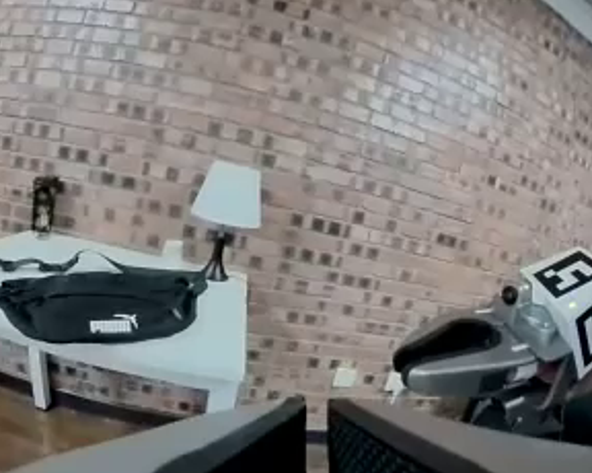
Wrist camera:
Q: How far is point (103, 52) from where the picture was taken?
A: Somewhere near 0.898 m.
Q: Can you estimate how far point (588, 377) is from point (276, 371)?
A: Roughly 1.143 m.
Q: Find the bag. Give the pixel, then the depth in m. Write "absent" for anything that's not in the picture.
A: (93, 307), 0.503 m
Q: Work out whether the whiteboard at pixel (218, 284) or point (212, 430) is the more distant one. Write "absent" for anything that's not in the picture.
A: absent
